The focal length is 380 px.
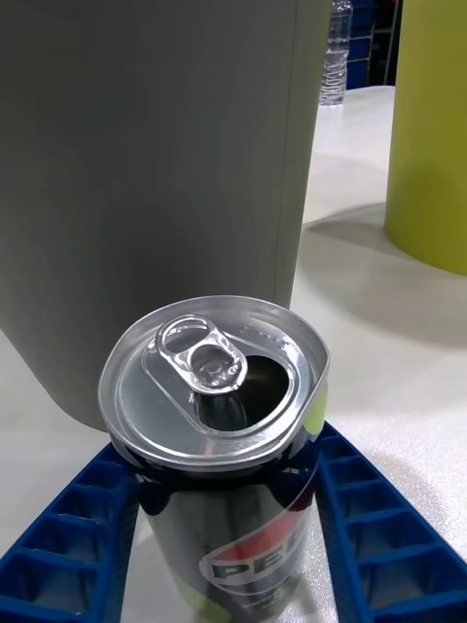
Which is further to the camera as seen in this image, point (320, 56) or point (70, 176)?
point (320, 56)

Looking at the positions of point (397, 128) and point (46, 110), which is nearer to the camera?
point (46, 110)

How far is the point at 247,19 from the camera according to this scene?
9.5 centimetres

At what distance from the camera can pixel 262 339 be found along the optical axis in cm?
9.5

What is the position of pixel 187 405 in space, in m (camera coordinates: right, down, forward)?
(-0.010, 0.020, 0.084)

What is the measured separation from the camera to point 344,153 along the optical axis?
54.3 cm

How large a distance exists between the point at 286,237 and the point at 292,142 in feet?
0.133

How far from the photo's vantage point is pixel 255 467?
0.250 ft

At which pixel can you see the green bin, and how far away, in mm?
(433,126), 252 mm

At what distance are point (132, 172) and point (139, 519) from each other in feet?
0.457

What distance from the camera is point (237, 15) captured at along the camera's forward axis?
93 millimetres

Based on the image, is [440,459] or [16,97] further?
[440,459]

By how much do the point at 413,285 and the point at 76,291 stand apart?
24.0 centimetres

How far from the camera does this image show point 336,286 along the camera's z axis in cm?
28.7

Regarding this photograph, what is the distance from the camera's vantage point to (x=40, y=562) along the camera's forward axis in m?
0.077

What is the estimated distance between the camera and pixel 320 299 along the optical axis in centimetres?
27.6

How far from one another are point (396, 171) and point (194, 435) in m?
0.300

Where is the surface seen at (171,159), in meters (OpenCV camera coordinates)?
(-0.017, -0.044, 0.108)
